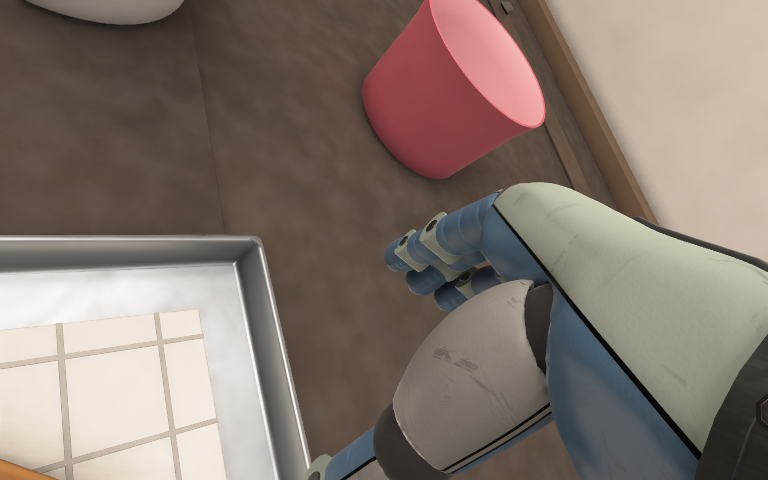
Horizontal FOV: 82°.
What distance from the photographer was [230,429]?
372 mm

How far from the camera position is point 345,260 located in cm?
55.0

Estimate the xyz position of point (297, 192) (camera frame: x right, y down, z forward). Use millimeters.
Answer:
(-106, -58, 546)

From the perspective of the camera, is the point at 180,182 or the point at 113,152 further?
the point at 180,182

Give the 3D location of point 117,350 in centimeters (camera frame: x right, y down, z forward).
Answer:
(-20.2, 8.4, 33.6)

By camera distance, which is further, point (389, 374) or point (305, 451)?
point (389, 374)

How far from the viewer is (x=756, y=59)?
3.806 ft

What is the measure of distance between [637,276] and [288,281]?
447 millimetres

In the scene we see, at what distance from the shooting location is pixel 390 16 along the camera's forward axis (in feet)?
2.96

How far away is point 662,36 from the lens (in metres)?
1.32

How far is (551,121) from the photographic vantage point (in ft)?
4.08

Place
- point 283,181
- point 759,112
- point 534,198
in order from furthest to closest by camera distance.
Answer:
point 759,112 → point 283,181 → point 534,198

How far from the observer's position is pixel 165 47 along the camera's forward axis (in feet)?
1.64

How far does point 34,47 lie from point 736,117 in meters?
1.49

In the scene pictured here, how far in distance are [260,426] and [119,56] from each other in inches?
15.58

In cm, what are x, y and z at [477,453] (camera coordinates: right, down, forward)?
(1.7, 3.8, 8.0)

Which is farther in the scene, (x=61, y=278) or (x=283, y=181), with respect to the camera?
(x=283, y=181)

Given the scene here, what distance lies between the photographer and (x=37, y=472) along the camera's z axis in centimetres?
26.0

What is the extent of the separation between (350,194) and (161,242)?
28.9cm

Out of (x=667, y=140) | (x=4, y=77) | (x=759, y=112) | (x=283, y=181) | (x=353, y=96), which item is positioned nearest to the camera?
(x=4, y=77)

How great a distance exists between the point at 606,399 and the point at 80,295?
39.0cm

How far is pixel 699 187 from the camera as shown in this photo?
1.24 m

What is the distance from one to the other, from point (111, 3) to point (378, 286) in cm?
41.3
